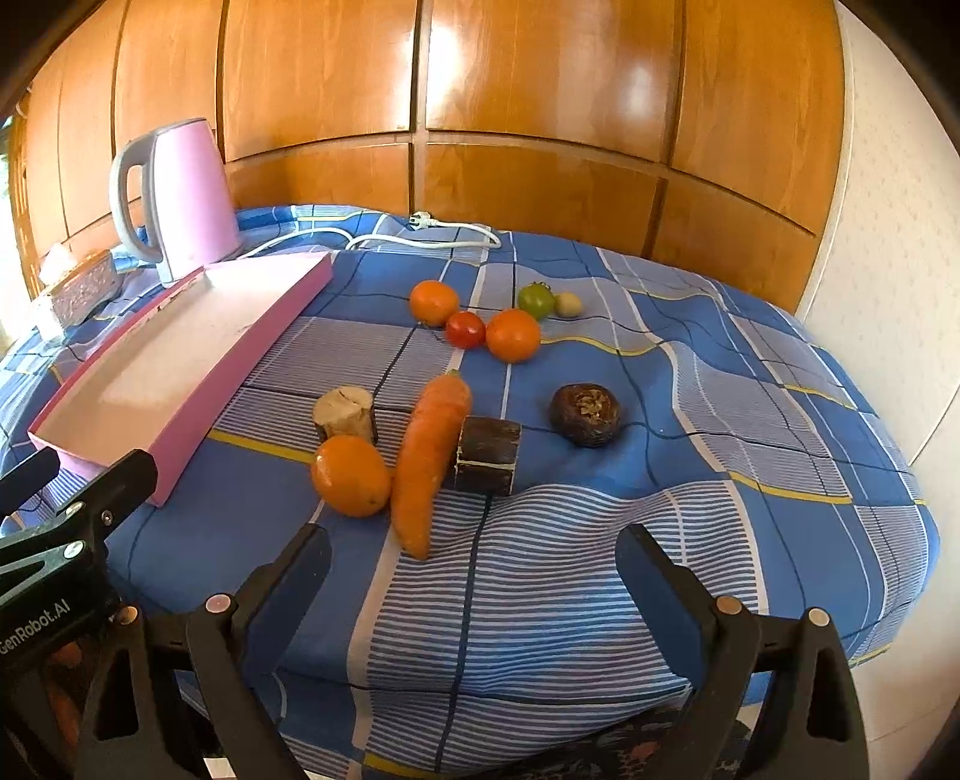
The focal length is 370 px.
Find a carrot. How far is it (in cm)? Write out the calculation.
Pixel: (428, 445)
Edge pixels: (397, 454), (448, 468)
Size in the image = √((448 - 397)² + (468 - 454)²) = 53 px
Physical size ≈ 2.4 cm
Depth = focal length · physical size / size in the image = 370 · 2.4 / 53 = 16.8 cm
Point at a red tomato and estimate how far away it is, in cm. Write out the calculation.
Pixel: (465, 329)
Edge pixels: (445, 330), (485, 330)
Size in the image = 485 - 445 = 40 px
Physical size ≈ 2.9 cm
Depth = focal length · physical size / size in the image = 370 · 2.9 / 40 = 26.8 cm
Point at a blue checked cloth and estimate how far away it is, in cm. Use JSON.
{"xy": [768, 477], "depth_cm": 18.4}
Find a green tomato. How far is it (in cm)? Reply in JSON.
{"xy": [534, 299], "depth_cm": 30.8}
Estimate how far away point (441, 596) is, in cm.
13.0
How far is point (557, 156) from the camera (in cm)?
44.1
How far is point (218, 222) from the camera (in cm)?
36.9
